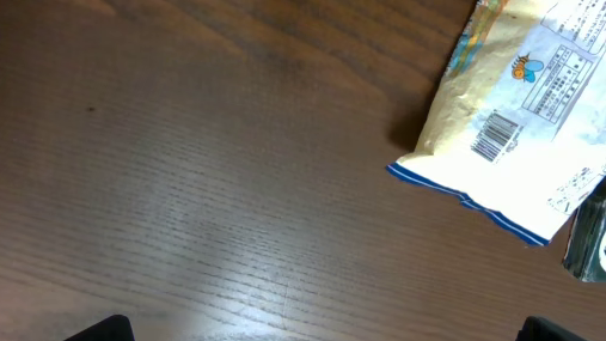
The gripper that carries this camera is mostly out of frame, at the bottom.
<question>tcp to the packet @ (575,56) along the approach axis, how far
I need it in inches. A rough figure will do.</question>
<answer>6 in</answer>
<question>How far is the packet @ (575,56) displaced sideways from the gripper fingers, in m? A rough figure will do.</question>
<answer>0.14 m to the right</answer>
